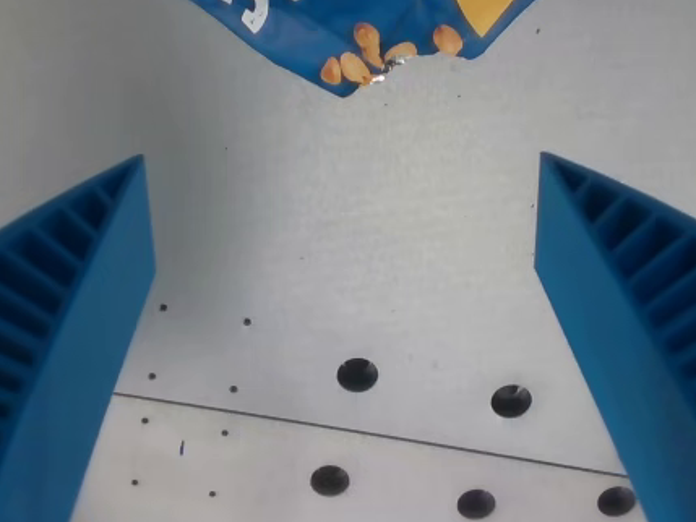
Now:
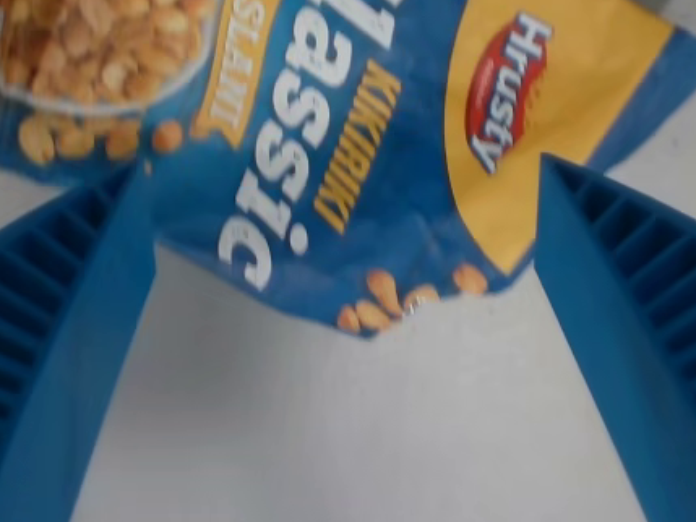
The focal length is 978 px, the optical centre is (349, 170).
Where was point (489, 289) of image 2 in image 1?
[463, 51]
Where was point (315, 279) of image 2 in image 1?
[306, 28]
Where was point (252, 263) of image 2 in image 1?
[250, 7]
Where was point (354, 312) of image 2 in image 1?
[338, 63]
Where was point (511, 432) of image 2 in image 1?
[462, 217]
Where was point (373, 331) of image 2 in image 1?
[353, 84]
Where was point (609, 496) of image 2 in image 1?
[540, 290]
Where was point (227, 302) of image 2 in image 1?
[220, 58]
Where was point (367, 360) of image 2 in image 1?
[340, 132]
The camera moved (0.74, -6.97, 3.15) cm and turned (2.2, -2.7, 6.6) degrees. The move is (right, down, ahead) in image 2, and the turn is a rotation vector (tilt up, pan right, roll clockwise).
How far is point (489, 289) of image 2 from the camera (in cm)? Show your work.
In image 1: (463, 51)
Lens distortion: small
With the camera's turn undone = (463, 51) rotated by (-2.2, 2.7, -6.6) degrees = (497, 73)
Shift in y = 73 - 289 = -216 px
Pixels from centre = 73 - 170 = -97 px
Depth = (focal length * move down - pixels from centre * move ahead) / shift = (978 * (-6.97) - (-97) * 3.15) / (-216) = (-6816.66 - (-305.55)) / (-216) = -6511.11 / (-216) = 30.1 cm
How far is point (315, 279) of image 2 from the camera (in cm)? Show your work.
In image 1: (306, 28)
Lens distortion: small
With the camera's turn undone = (306, 28) rotated by (-2.2, 2.7, -6.6) degrees = (338, 69)
Shift in y = 69 - 279 = -210 px
Pixels from centre = 69 - 170 = -101 px
Depth = (focal length * move down - pixels from centre * move ahead) / shift = (978 * (-6.97) - (-101) * 3.15) / (-210) = (-6816.66 - (-318.15)) / (-210) = -6498.51 / (-210) = 30.9 cm
